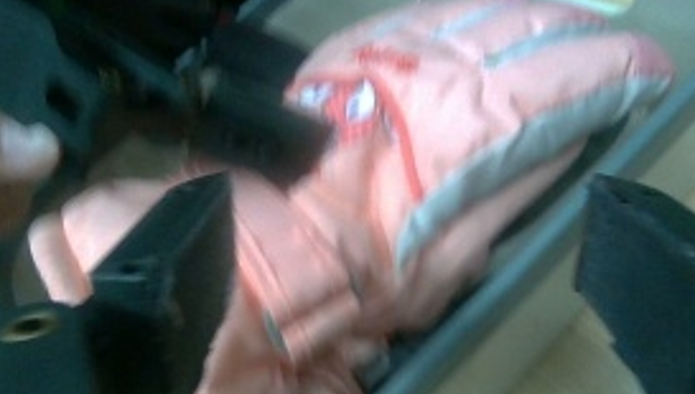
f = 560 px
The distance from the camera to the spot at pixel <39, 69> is 13 centimeters.
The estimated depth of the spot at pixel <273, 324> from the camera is 14 centimeters.
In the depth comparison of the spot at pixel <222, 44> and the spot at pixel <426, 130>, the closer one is the spot at pixel <426, 130>.
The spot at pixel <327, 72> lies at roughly 20 centimeters from the camera.
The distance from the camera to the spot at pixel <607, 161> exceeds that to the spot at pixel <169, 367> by 8 centimeters.
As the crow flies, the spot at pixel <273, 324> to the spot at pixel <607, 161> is 10 centimeters.
